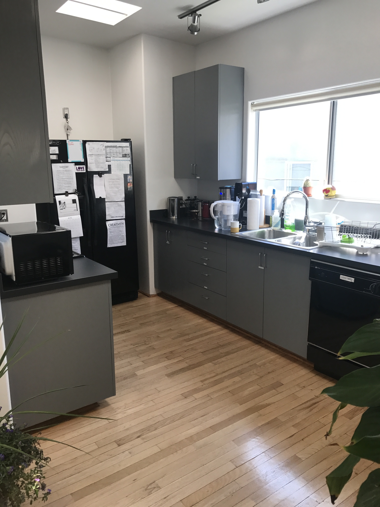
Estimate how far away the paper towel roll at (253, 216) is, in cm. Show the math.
Edges: (253, 198), (252, 230)
Actual size ≈ 29.3 cm
Size in the image = √((253 − 252)² + (230 − 198)²) = 32 px
Focal length ≈ 410 px
Depth = focal length × actual size ÷ size in the image = 410 × 29.3 ÷ 32 = 375.4 cm
